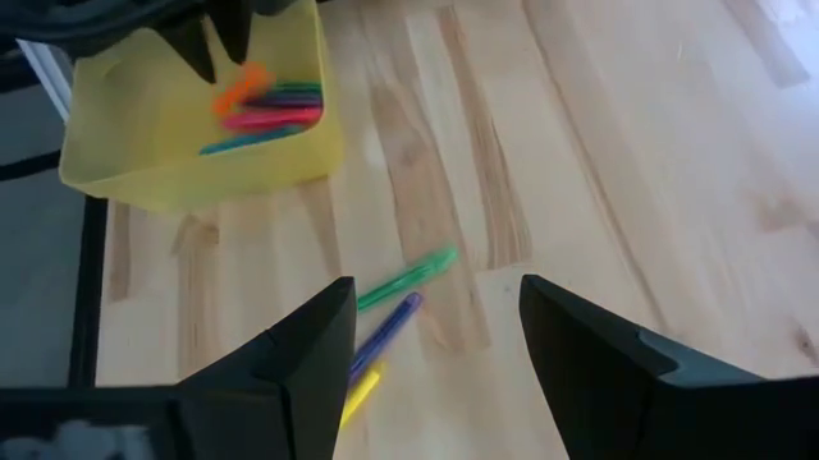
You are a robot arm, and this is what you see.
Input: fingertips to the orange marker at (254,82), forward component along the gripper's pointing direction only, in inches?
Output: Approximately 11.2in
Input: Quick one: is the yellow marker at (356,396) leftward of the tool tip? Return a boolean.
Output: True
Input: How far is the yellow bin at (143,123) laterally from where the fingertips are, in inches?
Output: Left by 9.2in
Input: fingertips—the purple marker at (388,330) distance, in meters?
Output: Approximately 0.169m
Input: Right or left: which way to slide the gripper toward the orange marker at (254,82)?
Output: Left
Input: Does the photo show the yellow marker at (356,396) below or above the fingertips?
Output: Below
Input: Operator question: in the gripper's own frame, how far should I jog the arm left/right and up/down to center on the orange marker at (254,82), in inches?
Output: Left by 5.6in and up by 1.9in
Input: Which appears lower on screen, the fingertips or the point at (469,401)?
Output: The point at (469,401)
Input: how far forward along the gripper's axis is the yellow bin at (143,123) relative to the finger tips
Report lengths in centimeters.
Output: Approximately 26.2cm
